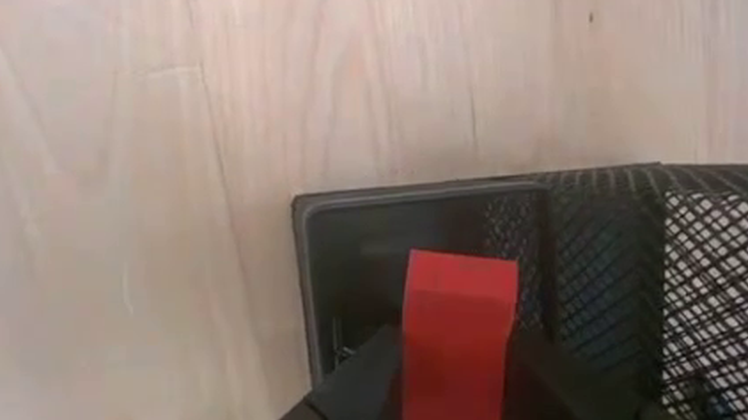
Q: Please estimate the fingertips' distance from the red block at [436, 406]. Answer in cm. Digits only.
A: 0.9
